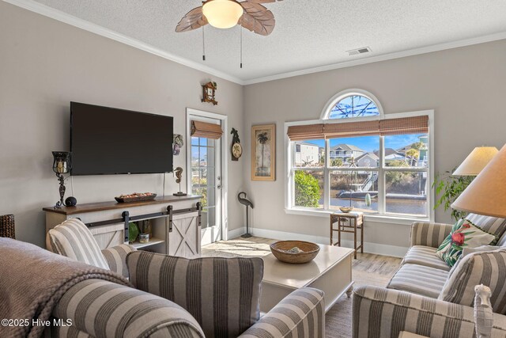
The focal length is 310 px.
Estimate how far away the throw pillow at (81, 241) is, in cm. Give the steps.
Edge pixels: (46, 240), (108, 264)
True span: about 35.9 cm
Span in pixels = sqrt((108 - 46)^2 + (264 - 240)^2) = 66 px
Depth = focal length * true span / span in pixels = 310 * 35.9 / 66 = 168.6 cm
